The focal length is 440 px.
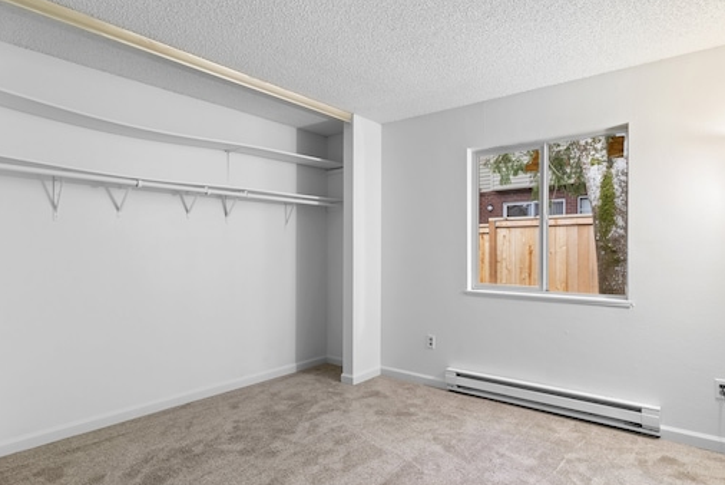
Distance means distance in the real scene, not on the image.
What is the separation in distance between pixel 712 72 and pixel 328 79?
239 cm

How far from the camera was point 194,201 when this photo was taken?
351 cm

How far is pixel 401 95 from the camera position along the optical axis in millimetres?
3466

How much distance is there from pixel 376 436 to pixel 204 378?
159cm

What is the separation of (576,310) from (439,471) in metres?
1.53

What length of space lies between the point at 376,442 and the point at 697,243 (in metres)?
2.29

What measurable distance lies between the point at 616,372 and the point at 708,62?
198cm

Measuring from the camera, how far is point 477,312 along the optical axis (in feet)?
11.6

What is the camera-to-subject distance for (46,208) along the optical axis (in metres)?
2.79

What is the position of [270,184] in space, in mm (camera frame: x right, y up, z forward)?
(-825, 514, 4072)

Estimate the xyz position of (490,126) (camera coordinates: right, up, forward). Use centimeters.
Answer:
(103, 91, 351)

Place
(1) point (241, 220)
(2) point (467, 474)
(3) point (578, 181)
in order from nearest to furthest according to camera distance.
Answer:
(2) point (467, 474)
(3) point (578, 181)
(1) point (241, 220)

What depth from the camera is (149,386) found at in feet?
10.5

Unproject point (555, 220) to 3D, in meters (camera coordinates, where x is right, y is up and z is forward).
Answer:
(1.45, 0.16, 3.25)

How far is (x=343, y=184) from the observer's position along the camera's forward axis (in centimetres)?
435

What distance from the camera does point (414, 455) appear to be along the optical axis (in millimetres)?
2434

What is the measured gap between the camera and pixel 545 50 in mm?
2665

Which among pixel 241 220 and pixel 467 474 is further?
pixel 241 220

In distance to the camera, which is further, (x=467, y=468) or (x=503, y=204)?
(x=503, y=204)

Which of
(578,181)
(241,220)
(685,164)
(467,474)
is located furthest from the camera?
(241,220)

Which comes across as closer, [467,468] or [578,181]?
[467,468]

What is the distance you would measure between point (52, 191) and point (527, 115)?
323 cm

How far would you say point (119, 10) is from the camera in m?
2.37
